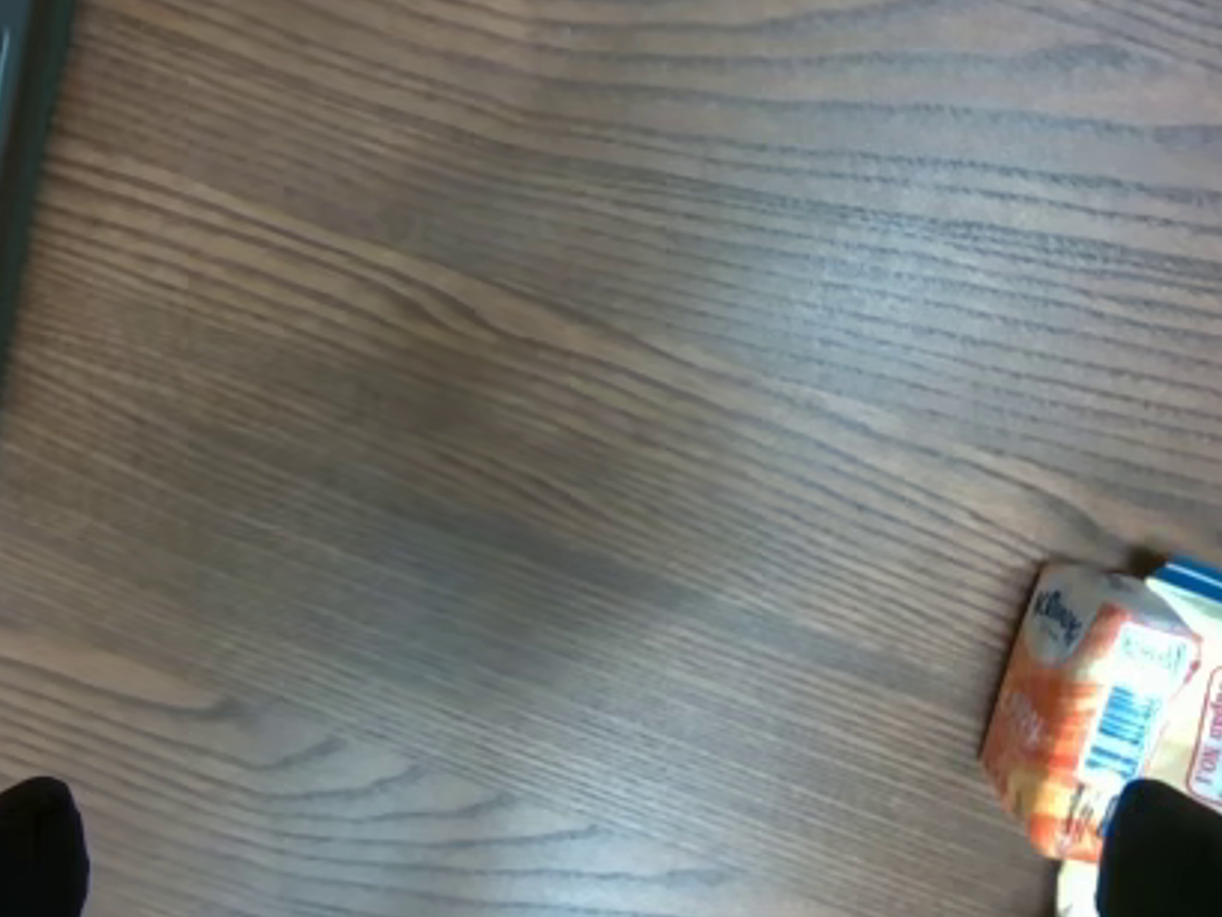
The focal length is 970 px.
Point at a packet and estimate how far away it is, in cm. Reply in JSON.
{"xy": [1103, 649], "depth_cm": 26.1}
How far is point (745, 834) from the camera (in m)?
0.330
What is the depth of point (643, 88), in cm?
28.7
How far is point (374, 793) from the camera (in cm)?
33.7
